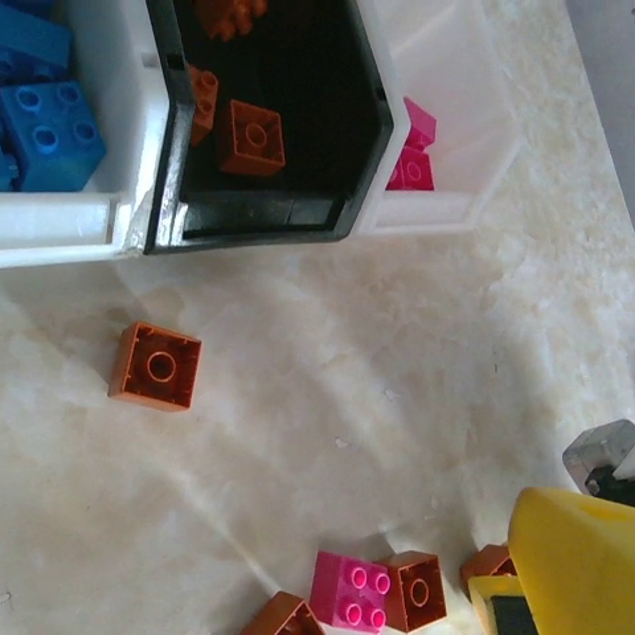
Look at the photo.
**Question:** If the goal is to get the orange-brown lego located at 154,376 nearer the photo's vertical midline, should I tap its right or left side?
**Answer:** Left.

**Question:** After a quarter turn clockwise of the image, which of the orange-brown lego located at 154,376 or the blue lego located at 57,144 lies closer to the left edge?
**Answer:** The orange-brown lego.

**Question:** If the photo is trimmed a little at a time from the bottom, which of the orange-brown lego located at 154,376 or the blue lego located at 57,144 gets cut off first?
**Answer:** The orange-brown lego.

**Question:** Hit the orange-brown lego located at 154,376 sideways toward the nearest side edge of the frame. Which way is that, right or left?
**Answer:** Left.

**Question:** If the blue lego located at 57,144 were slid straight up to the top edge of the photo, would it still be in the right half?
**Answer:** No.

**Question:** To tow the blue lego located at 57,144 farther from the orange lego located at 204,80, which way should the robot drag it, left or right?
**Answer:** Left.

